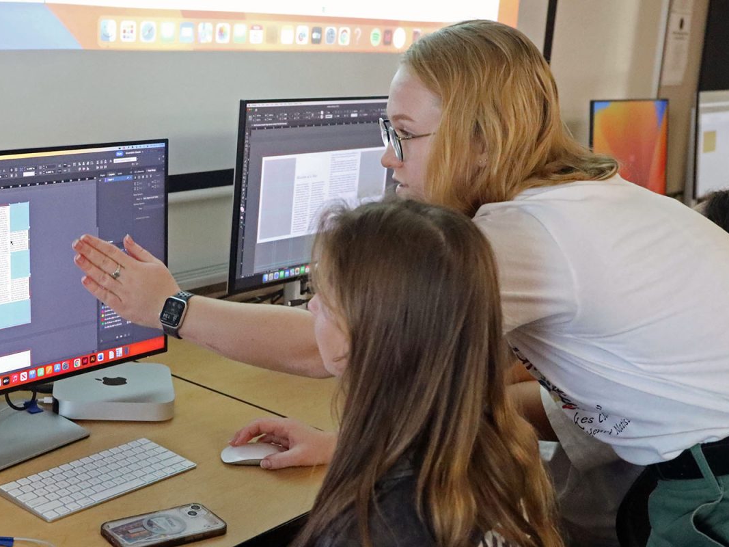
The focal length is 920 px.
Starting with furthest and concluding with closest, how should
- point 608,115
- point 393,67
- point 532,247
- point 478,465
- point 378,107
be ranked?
point 608,115 > point 393,67 > point 378,107 > point 532,247 > point 478,465

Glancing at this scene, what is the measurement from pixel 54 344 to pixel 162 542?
43 centimetres

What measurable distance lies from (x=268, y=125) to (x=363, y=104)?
273 mm

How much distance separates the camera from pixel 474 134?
1333mm

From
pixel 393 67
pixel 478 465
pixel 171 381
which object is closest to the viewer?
pixel 478 465

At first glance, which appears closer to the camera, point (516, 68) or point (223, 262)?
point (516, 68)

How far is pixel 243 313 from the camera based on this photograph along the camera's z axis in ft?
4.69

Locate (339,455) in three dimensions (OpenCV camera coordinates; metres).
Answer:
(-0.03, 0.21, 1.04)

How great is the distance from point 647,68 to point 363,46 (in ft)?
5.59

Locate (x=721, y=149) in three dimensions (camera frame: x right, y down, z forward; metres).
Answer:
(1.36, -0.47, 3.51)

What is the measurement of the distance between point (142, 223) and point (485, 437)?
72 cm

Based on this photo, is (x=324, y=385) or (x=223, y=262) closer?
(x=324, y=385)

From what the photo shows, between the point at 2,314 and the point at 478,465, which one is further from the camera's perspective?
the point at 2,314

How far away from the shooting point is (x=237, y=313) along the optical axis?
1.42 metres

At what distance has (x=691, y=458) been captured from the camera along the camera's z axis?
53.3 inches

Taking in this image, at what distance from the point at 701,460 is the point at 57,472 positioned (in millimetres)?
931

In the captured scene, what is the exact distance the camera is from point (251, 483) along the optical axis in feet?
4.43

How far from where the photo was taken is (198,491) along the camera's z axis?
131 centimetres

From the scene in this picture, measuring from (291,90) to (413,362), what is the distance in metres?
1.30

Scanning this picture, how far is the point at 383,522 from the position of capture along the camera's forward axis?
3.21 feet

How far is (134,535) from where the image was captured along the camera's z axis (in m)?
1.15

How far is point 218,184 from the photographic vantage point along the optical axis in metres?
2.06

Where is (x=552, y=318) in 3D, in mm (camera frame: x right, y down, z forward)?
(264, 64, 1295)
